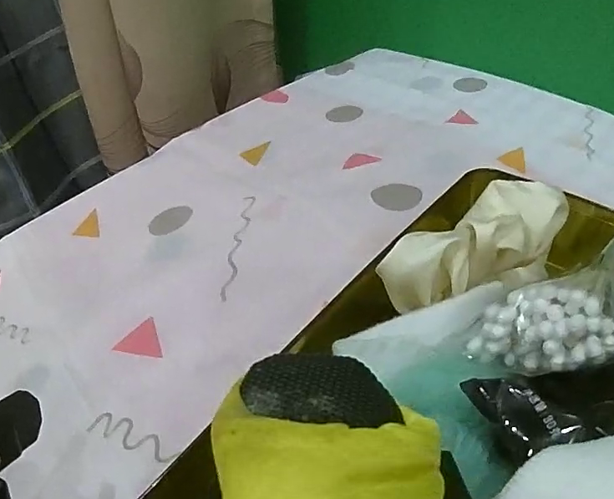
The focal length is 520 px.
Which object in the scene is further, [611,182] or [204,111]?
[204,111]

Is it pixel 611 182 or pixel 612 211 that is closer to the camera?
pixel 612 211

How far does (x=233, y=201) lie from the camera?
34.5cm

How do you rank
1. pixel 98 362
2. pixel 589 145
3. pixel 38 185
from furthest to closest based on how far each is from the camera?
pixel 38 185 → pixel 589 145 → pixel 98 362

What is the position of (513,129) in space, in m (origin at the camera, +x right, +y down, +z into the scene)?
(0.157, -0.097, 0.368)

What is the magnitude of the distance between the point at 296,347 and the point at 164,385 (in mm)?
88

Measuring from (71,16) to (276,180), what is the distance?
302 millimetres

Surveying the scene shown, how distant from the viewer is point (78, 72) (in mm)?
482

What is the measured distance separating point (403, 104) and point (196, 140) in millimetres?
178

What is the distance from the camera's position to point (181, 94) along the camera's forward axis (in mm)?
499

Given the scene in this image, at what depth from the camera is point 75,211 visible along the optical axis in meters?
0.377

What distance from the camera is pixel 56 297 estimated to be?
11.81 inches

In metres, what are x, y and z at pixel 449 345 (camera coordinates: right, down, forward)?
(0.048, 0.032, 0.166)

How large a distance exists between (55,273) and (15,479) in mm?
154

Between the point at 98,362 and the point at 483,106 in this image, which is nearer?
the point at 98,362

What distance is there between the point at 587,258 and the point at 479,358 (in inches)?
4.65

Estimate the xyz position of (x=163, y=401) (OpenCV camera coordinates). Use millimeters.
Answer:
(-68, 69, 226)

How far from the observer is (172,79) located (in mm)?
482

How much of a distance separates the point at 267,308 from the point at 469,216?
114 mm

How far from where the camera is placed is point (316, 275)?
0.899ft

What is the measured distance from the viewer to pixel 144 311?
276mm

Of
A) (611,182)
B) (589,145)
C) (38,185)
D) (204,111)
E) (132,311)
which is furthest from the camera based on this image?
(38,185)

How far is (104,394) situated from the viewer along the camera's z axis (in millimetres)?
234
